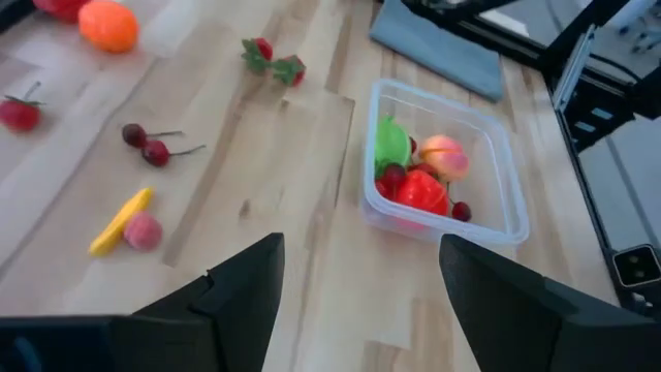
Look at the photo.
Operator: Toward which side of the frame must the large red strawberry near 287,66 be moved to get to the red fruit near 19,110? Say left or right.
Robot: Left
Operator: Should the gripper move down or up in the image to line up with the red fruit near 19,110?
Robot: Up
